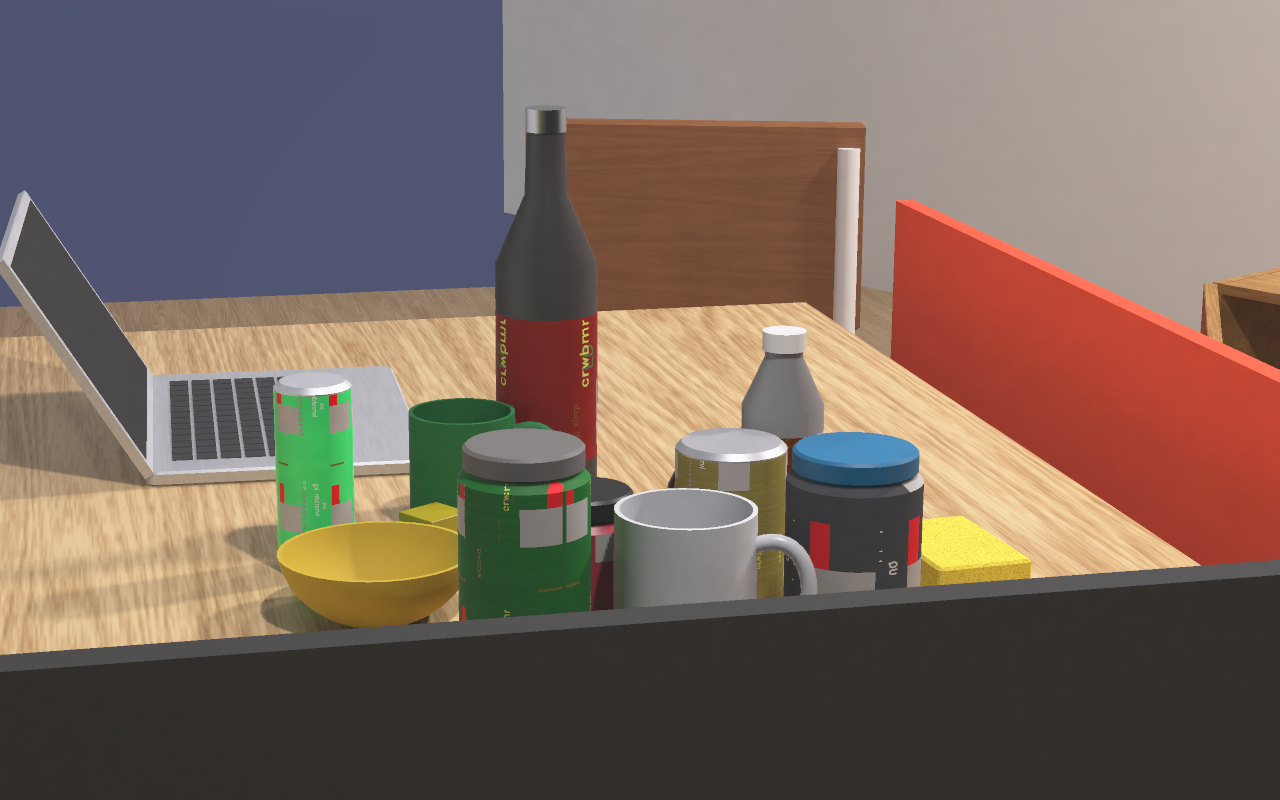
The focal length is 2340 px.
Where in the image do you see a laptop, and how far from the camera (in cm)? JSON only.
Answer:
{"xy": [179, 407], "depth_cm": 200.5}

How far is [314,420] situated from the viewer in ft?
5.174

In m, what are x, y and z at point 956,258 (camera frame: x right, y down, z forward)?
(0.318, -0.142, 2.357)

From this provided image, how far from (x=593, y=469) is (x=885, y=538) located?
0.389 metres

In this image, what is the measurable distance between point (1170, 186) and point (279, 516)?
411.4 cm

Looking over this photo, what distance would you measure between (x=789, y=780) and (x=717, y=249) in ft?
6.335

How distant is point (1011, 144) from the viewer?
18.808 ft

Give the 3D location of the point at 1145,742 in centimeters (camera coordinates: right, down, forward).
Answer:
(23.0, 15.6, 106.7)

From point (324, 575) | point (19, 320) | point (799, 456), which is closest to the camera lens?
point (799, 456)

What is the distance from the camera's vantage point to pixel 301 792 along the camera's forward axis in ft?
3.200

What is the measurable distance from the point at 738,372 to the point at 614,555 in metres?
0.806

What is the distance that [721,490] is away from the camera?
1.515m

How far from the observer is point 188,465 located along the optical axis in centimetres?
183.4

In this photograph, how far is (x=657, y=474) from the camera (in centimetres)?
186.2

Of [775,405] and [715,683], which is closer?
[715,683]

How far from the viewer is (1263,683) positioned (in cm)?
107.4

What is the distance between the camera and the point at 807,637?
101.3cm

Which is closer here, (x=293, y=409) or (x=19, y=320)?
(x=293, y=409)

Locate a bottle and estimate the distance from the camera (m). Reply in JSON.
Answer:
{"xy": [548, 296], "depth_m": 1.705}
